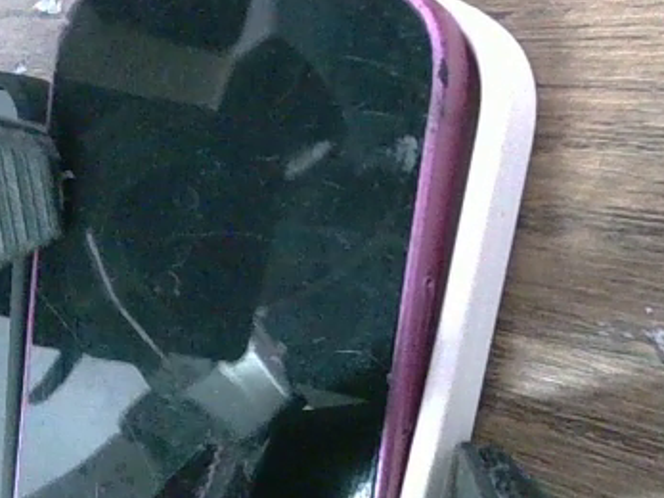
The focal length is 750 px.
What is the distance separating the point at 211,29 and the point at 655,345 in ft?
0.224

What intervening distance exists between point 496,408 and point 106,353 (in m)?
0.057

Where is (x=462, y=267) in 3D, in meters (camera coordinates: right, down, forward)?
(0.015, 0.002, 0.086)

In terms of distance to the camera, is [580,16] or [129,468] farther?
[129,468]

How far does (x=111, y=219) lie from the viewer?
0.365ft

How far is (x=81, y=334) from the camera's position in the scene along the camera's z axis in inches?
4.54

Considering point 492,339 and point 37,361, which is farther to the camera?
point 37,361

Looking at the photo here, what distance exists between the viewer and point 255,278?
9.6 cm

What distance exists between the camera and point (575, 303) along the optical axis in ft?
0.298

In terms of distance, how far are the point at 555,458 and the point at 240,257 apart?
0.154ft

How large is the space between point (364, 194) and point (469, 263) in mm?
14

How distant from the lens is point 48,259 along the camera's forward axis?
0.120m

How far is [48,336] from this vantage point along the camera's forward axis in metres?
0.120

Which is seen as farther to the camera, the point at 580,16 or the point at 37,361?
the point at 37,361

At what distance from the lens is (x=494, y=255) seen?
8.8cm

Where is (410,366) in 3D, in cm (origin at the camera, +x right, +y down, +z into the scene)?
(0.9, 1.3, 8.6)

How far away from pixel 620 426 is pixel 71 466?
8.1cm

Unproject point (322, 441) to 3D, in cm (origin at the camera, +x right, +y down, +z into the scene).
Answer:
(-0.1, 2.3, 9.1)

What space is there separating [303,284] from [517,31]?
0.139ft

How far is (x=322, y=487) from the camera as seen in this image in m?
0.091

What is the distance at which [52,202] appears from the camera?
0.114 m
